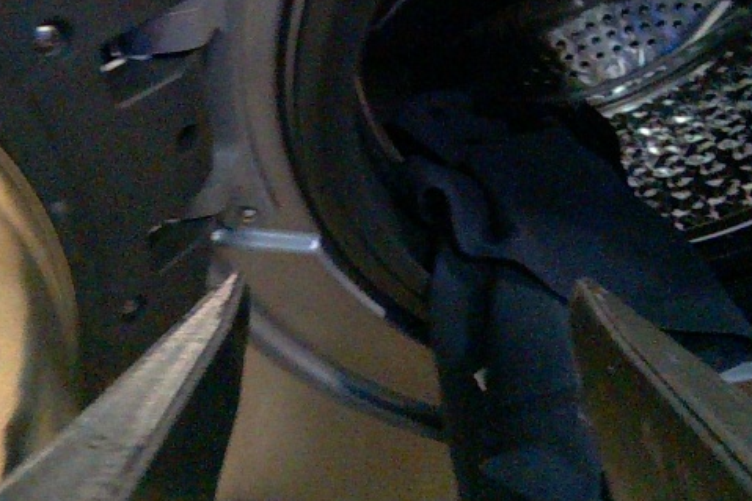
Input: Is the clothes seen at <518, 313> left or right of the gripper, and by how much in meters?
Output: Should be 0.089 m right.
Input: In the wrist camera, up or down from the end effector centerline, how far is the clothes seen at <518, 313> in meters?
Output: The clothes seen at <518, 313> is 0.176 m down.
Input: how far do I still have to push forward to be even with the clothes seen at <518, 313>
Report lengths in meters.
Output: Close to 0.190 m.
